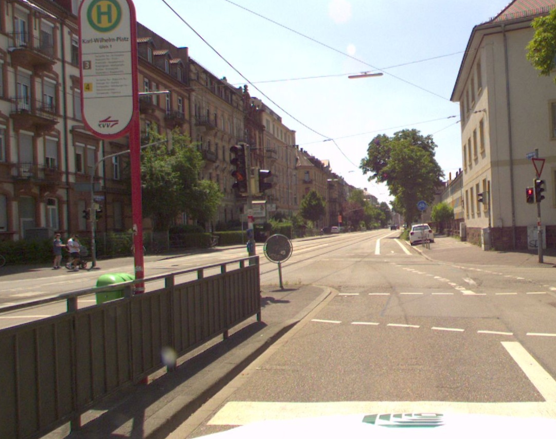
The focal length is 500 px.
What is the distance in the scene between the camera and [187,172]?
4167 cm

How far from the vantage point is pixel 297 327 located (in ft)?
25.3

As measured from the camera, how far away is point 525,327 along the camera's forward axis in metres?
6.70

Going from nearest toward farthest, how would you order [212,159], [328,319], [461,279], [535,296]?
1. [328,319]
2. [535,296]
3. [461,279]
4. [212,159]

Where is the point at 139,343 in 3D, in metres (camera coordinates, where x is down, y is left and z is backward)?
(1.09, 1.15, -4.82)

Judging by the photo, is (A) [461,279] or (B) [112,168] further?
(B) [112,168]

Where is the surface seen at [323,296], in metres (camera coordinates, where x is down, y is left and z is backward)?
(1.63, -1.07, -10.75)

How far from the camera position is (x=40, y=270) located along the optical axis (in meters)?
26.5

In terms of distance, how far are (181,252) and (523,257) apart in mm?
25901

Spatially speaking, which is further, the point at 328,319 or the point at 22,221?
the point at 22,221

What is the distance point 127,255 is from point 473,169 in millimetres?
22016

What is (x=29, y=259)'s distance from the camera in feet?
97.1

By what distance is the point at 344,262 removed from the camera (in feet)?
68.2

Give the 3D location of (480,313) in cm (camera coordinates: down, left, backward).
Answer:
(162, -351, -804)

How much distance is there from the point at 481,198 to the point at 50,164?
88.5 feet

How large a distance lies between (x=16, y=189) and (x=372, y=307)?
92.1ft

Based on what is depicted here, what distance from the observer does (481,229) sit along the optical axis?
25.2 metres

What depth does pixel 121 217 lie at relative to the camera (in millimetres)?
42371

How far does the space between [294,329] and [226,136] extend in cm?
5794

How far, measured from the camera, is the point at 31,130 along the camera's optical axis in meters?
33.9

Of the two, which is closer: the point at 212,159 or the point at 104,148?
the point at 104,148

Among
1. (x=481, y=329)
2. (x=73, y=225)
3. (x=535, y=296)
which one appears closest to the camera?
(x=481, y=329)

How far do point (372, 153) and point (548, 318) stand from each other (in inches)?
2141
